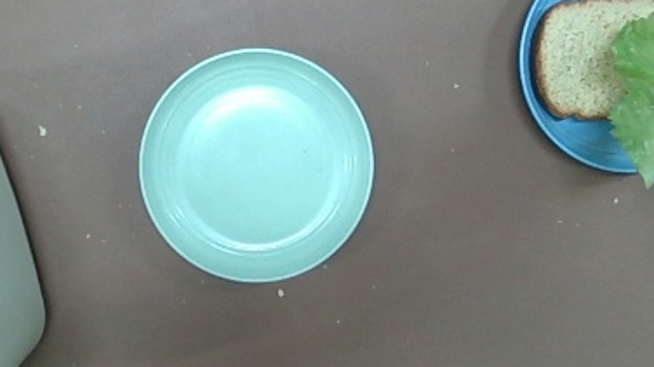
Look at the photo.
> width of the green plate?
[A] 20 centimeters
[B] 39 centimeters
[A]
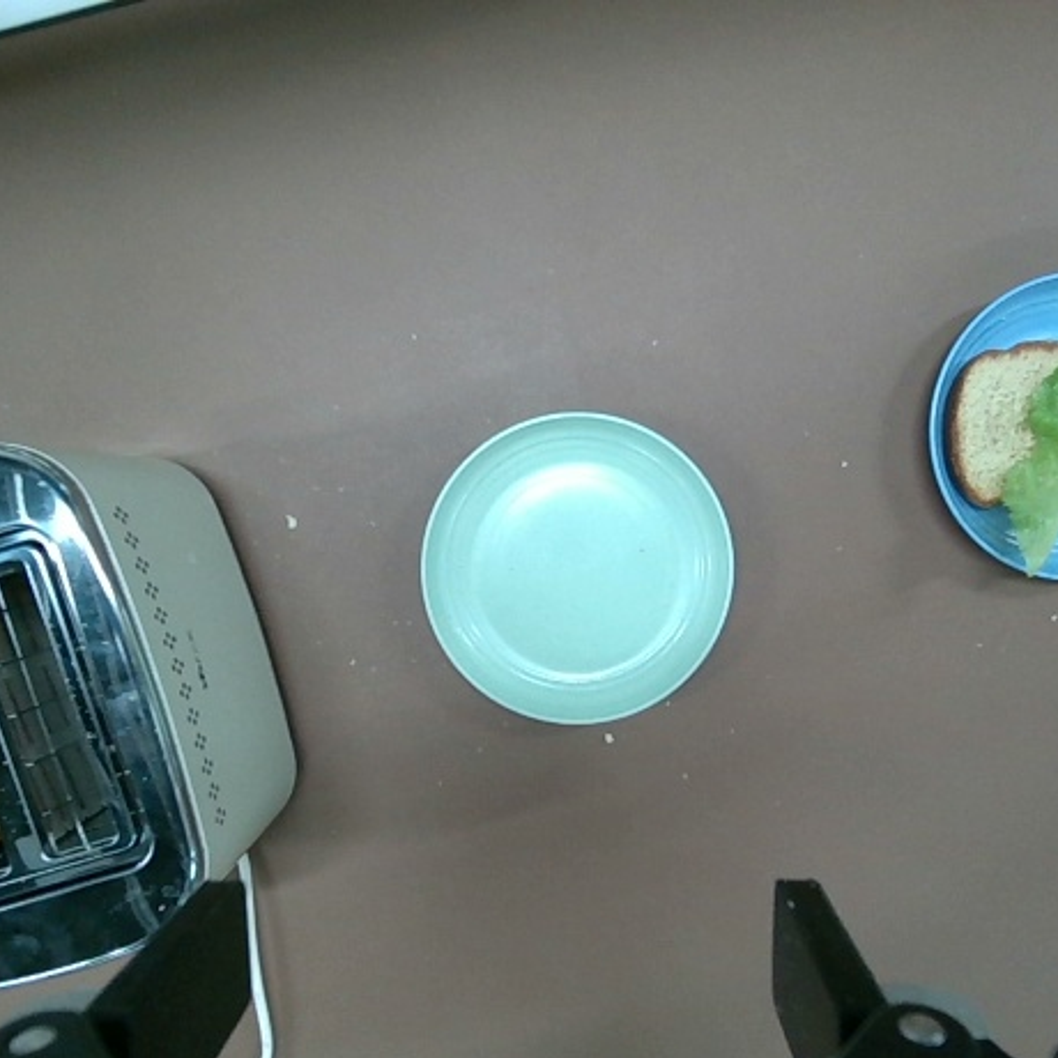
> width of the plate located at column 576, row 557?
[A] 20 centimeters
[B] 10 centimeters
[A]
